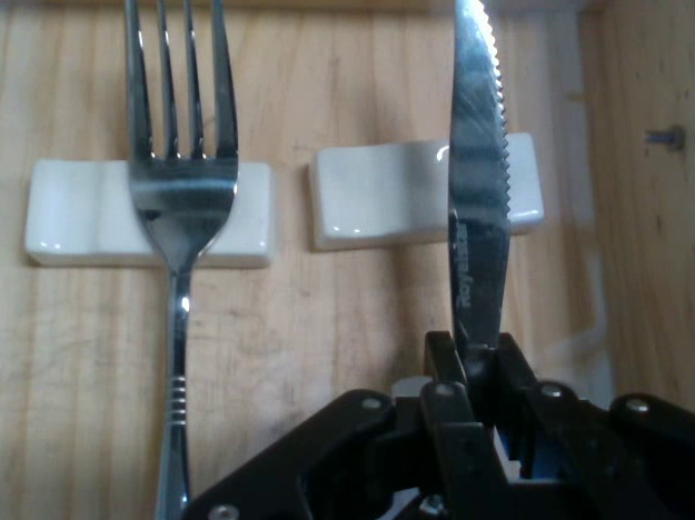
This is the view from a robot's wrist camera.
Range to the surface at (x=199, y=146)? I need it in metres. Close to 0.211 metres.
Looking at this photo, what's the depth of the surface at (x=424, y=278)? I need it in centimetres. I'd say 23.2 centimetres.
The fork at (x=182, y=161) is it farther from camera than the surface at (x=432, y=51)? No
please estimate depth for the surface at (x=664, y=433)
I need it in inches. The surface at (x=664, y=433) sits about 5.0 inches away.
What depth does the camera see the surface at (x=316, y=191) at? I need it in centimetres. Depth: 22.2 centimetres.
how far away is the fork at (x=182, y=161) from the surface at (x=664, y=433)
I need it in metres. My estimate is 0.153 metres.
